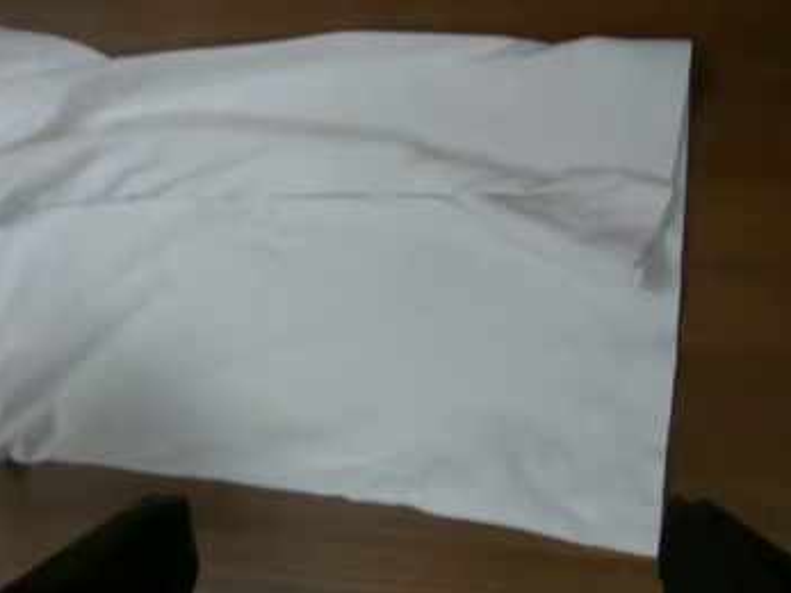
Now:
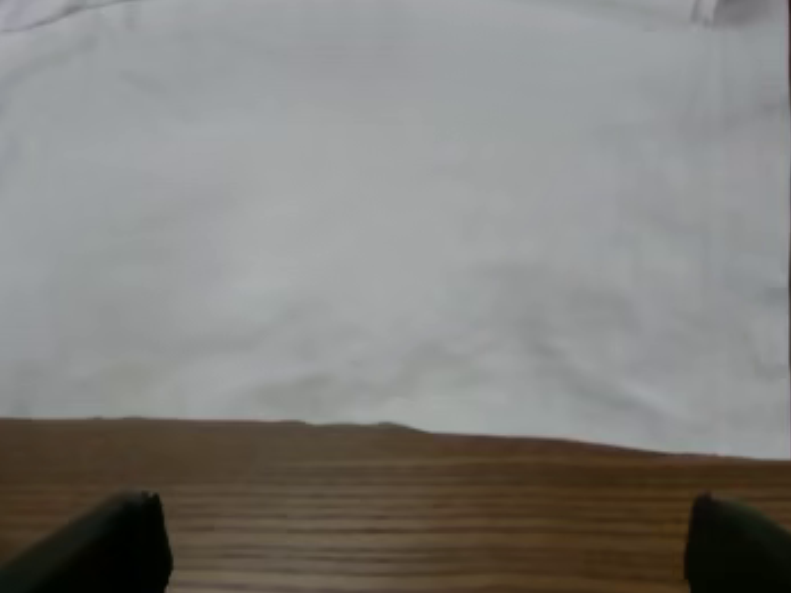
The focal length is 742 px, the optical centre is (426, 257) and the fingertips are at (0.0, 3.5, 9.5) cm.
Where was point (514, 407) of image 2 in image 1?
[490, 503]
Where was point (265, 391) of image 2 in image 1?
[321, 472]
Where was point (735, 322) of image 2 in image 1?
[632, 467]
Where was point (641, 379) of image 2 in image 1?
[572, 496]
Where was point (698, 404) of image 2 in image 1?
[605, 516]
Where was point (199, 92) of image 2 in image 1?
[309, 267]
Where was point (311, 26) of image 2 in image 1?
[395, 243]
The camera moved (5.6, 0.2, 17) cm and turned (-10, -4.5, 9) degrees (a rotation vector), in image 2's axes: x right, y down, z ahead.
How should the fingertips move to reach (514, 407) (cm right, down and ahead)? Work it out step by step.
In image 1: (490, 503)
Lens distortion: small
Corrected for the turn = (490, 503) rotated by (10, 4.5, -9) degrees = (572, 351)
Parallax in x = 572 − 514 = 58 px
Pixels from centre = 572 − 426 = 146 px
Depth = (focal length × move right − pixels from centre × move ahead) ÷ parallax = (742 × 5.6 − 146 × 17) ÷ 58 = (4155.2 − 2482) ÷ 58 = 1673.2 ÷ 58 = 28.8 cm
Right of the camera = (x − centre x) × depth ÷ focal length = (514 − 426) × 28.8 ÷ 742 = 3.4 cm
Down from the camera = (y − centre y) × depth ÷ focal length = (407 − 257) × 28.8 ÷ 742 = 5.8 cm
Offset = (right, down, depth) − fingertips = (3.4, 5.8, 28.8) − (0.0, 3.5, 9.5) = (3.4, 2.3, 19.3) cm
If I closed now, would that point be between the fingertips? no
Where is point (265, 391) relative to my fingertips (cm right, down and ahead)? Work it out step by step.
In image 1: (321, 472)
Lens distortion: small
Corrected for the turn = (321, 472) rotated by (10, 4.5, -9) degrees = (406, 345)
Parallax in x = 406 − 265 = 141 px
Pixels from centre = 406 − 426 = -20 px
Depth = (focal length × move right − pixels from centre × move ahead) ÷ parallax = (742 × 5.6 − (-20) × 17) ÷ 141 = (4155.2 − (-340)) ÷ 141 = 4495.2 ÷ 141 = 31.9 cm
Right of the camera = (x − centre x) × depth ÷ focal length = (265 − 426) × 31.9 ÷ 742 = -6.9 cm
Down from the camera = (y − centre y) × depth ÷ focal length = (391 − 257) × 31.9 ÷ 742 = 5.8 cm
Offset = (right, down, depth) − fingertips = (-6.9, 5.8, 31.9) − (0.0, 3.5, 9.5) = (-6.9, 2.3, 22.4) cm
If I closed now, would that point be between the fingertips? no
